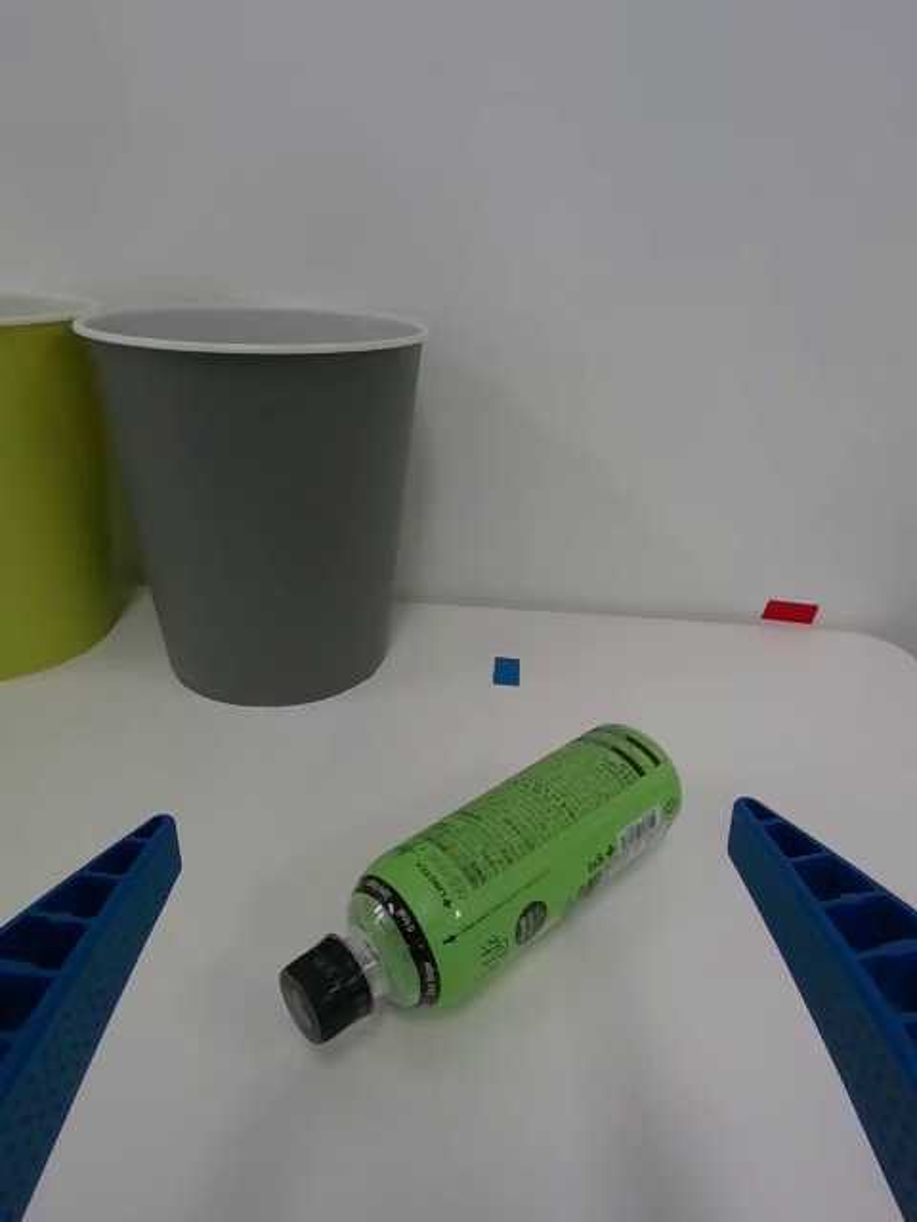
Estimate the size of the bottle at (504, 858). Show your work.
Actual size ≈ 20.4 cm
Edge pixels: (299, 1031), (648, 739)
Size in pixels = √((648 - 299)² + (1031 - 739)²) = 455 px
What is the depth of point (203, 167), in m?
0.504
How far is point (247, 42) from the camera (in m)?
0.470
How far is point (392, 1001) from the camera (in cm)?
30.8
